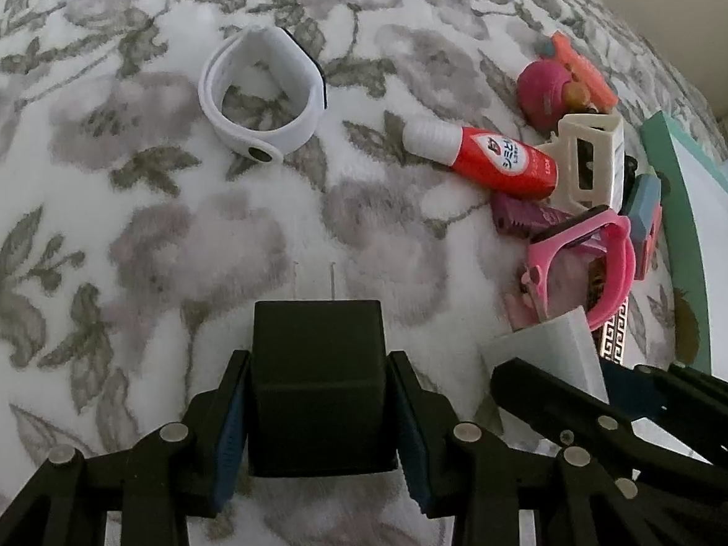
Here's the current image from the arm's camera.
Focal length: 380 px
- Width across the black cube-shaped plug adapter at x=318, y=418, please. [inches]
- Around 1.5 in.
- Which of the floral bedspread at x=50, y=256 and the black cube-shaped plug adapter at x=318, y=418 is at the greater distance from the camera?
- The floral bedspread.
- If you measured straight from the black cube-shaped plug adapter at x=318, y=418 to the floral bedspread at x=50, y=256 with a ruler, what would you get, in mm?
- Around 115 mm.
